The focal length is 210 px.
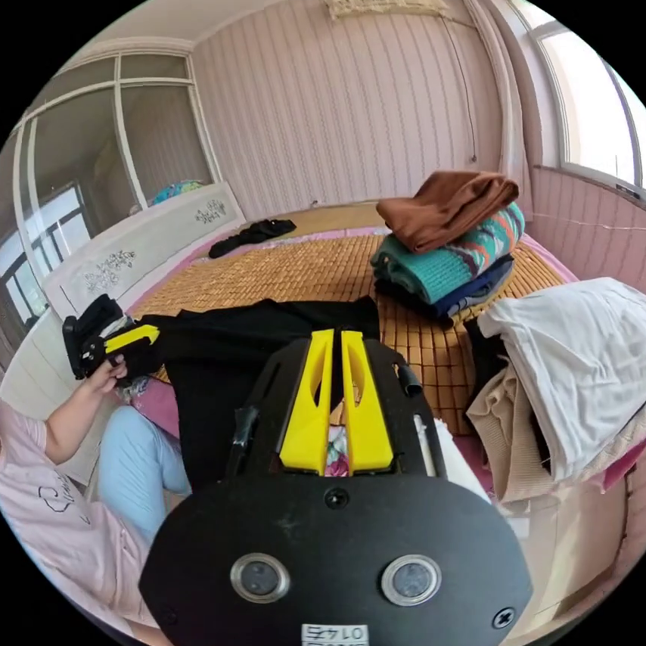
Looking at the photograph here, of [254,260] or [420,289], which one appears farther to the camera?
[254,260]

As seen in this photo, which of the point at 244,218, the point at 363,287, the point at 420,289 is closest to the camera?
the point at 420,289

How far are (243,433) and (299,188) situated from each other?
80.12 inches

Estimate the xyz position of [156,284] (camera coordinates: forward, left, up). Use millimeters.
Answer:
(1165, 1116, 264)

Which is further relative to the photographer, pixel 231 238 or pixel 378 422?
pixel 231 238

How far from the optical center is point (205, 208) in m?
1.520

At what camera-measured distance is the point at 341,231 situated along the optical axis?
991 millimetres

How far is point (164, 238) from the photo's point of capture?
3.986 feet

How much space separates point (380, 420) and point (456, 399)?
0.883ft

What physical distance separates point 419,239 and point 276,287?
47.6 centimetres

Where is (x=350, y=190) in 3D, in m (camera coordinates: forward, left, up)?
(1.582, -0.216, 1.116)

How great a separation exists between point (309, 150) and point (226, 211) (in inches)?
36.02

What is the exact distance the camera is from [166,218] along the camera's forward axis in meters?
1.211

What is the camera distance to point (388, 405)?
0.071 m

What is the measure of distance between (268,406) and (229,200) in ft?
7.416

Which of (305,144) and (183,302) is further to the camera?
(305,144)

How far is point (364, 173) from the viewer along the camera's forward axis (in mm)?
1460

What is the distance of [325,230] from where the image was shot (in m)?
1.071

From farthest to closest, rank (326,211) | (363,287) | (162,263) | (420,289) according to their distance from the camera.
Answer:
(326,211)
(162,263)
(363,287)
(420,289)

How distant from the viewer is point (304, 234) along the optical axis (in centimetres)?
110.6

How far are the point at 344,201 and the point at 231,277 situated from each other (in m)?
1.315

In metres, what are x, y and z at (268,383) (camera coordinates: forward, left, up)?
(0.083, 0.023, -0.024)

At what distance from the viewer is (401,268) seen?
369 millimetres
